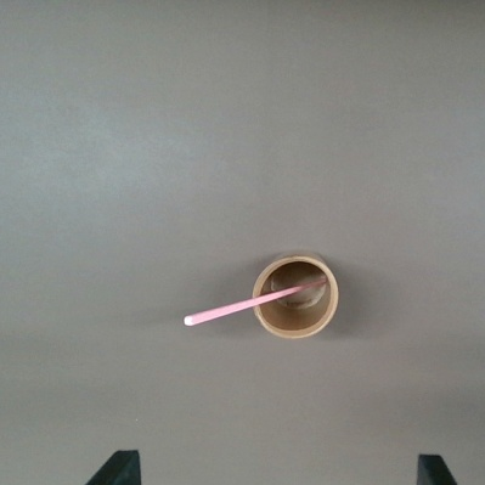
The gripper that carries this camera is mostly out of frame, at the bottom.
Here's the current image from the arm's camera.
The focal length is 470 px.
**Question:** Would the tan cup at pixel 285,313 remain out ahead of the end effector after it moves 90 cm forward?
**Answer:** No

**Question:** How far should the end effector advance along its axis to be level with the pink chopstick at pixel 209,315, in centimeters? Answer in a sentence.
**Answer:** In the gripper's forward direction, the gap from the tips to the pink chopstick at pixel 209,315 measures 22.5 cm.

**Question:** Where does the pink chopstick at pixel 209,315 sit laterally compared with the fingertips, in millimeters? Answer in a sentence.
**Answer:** Measured sideways from the fingers, the position of the pink chopstick at pixel 209,315 is 72 mm to the left.

